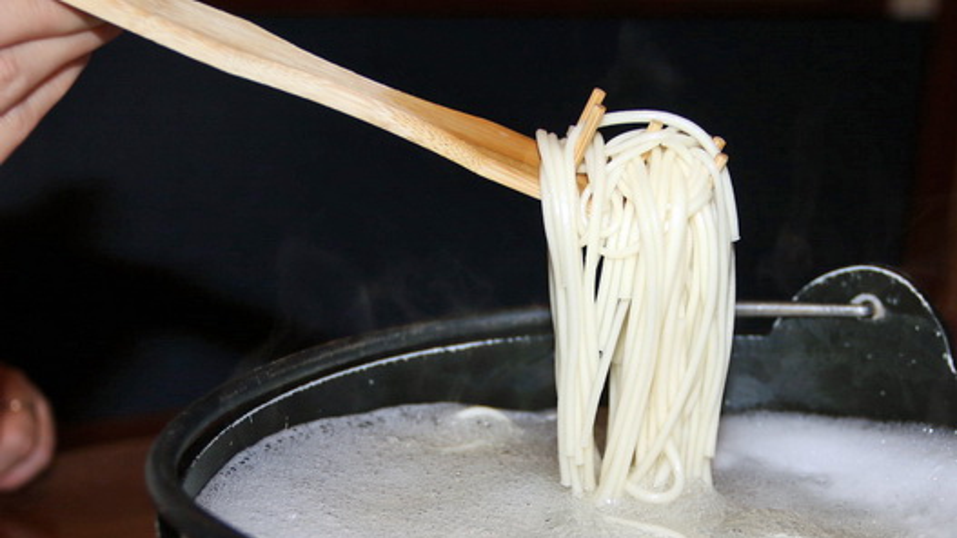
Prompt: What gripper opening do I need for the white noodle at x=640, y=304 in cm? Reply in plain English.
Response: roughly 5.8 cm

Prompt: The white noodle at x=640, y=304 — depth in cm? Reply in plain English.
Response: I'd say 51.0 cm.

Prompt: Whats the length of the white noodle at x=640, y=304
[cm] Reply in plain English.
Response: I'd guess 12.7 cm.

